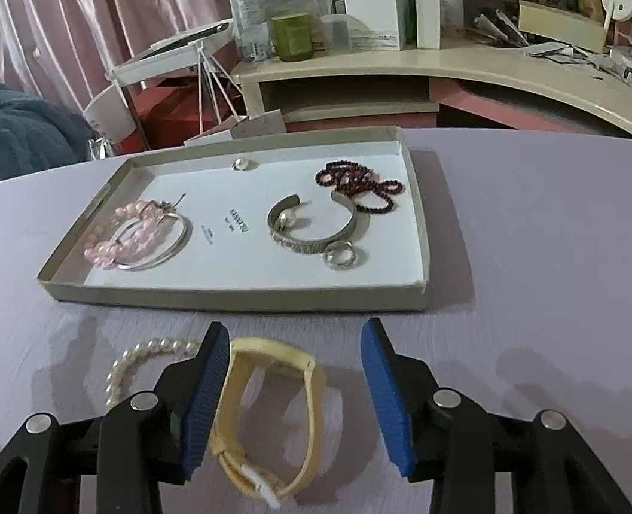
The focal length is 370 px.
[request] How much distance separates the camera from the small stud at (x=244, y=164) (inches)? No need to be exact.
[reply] Approx. 14 inches.
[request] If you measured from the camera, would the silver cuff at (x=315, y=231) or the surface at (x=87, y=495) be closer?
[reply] The surface at (x=87, y=495).
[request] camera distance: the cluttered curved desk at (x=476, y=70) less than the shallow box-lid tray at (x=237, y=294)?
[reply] No.
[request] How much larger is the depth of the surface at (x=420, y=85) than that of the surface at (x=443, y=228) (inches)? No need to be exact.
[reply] Approx. 17 inches.
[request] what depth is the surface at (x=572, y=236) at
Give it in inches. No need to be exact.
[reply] Approx. 9 inches.
